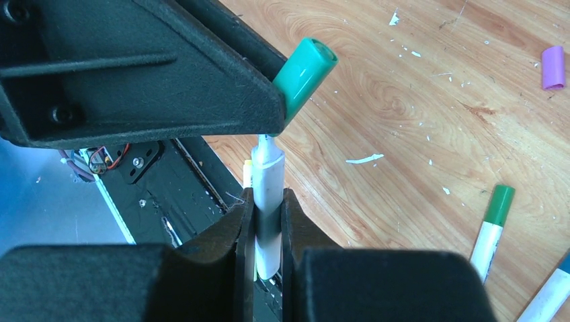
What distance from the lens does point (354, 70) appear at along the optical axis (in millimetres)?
282

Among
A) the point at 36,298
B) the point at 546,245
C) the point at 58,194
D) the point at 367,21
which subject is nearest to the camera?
the point at 36,298

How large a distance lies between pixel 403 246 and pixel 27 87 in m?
0.256

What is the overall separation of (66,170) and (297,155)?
36.3cm

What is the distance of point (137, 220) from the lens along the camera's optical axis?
1.173 ft

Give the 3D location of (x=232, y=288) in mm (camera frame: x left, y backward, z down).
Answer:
(12, -69, 31)

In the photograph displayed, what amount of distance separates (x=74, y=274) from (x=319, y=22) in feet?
1.053

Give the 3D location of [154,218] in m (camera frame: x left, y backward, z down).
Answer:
(0.155, -0.348, 0.072)

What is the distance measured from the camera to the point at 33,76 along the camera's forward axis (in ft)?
0.278

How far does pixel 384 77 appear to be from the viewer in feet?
0.884

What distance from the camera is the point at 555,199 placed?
20.8 cm

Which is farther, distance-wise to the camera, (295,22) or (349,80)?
(295,22)

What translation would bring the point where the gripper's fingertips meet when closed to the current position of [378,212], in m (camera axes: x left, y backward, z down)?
(-0.090, -0.105, 0.028)

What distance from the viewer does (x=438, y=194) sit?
0.238 m

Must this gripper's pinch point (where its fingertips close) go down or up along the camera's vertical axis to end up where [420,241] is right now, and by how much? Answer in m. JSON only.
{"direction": "down", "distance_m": 0.049}

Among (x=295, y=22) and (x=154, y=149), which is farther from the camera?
(x=154, y=149)

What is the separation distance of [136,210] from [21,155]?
0.291 m

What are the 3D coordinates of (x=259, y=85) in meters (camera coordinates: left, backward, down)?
(0.006, -0.079, -0.020)

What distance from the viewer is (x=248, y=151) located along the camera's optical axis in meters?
0.315

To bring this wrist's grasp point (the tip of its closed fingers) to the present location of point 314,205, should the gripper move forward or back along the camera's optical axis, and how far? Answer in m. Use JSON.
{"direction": "forward", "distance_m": 0.129}

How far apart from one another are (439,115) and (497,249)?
11.4 centimetres

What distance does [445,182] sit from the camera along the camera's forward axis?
0.237m

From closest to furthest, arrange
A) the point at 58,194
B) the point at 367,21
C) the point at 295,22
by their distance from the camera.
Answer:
the point at 367,21 < the point at 295,22 < the point at 58,194

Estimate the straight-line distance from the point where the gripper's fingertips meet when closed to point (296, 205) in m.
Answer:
0.032

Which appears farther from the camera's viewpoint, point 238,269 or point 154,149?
point 154,149

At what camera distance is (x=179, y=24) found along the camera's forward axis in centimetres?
7.5

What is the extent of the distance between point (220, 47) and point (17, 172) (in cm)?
58.9
